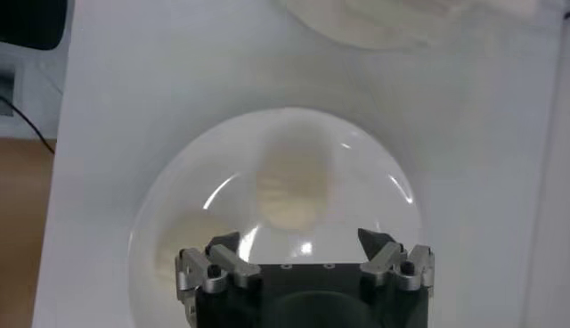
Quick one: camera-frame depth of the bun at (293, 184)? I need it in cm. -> around 31.6 cm
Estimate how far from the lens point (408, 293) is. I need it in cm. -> around 14.6 cm
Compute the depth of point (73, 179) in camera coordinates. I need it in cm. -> around 27.3 cm
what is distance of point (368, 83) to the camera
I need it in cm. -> around 34.0 cm
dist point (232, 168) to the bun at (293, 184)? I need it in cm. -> around 6.8 cm
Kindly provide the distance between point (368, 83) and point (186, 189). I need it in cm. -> around 23.2 cm
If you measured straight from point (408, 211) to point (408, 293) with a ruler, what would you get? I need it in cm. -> around 19.8 cm
